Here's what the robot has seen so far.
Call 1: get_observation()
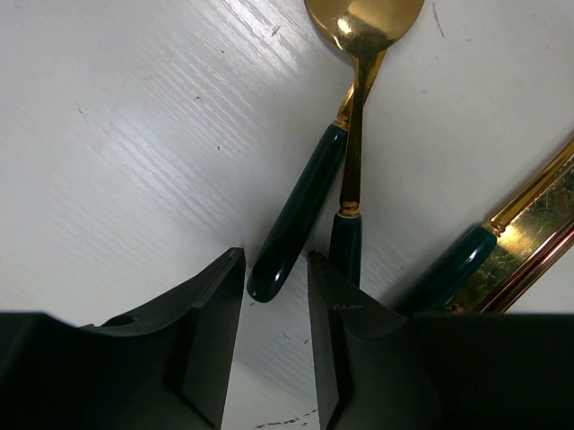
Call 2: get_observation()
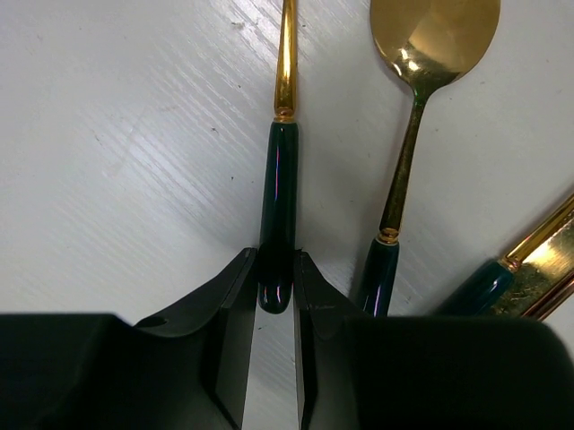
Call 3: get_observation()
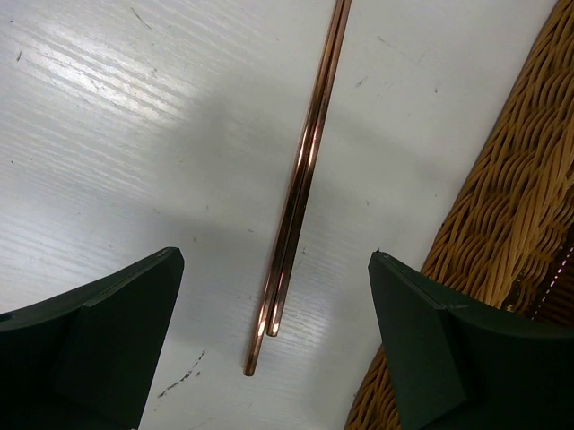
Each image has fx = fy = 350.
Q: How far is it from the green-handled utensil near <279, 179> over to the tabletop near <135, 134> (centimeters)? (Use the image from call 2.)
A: 6
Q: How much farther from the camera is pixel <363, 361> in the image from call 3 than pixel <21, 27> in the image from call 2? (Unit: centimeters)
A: 12
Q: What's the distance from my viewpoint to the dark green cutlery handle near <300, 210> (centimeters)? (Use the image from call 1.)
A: 14
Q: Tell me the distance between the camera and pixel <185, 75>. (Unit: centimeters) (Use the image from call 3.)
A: 17
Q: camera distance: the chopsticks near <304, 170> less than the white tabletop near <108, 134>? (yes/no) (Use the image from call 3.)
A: No
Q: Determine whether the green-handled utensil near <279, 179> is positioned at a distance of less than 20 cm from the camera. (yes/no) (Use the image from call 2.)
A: Yes
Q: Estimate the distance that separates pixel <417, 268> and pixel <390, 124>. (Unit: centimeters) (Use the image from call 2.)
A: 6
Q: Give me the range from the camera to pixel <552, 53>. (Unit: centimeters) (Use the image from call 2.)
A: 12
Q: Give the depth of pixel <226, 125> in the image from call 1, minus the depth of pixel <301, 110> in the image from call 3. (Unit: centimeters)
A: -6
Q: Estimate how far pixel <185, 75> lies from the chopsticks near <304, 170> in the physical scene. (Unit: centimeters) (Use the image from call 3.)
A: 8
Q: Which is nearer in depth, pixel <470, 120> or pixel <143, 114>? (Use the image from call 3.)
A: pixel <143, 114>
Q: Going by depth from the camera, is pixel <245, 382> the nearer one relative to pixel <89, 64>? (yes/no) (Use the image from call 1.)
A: No
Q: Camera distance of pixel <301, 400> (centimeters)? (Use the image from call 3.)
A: 24
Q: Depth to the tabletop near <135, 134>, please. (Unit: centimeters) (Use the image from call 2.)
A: 14
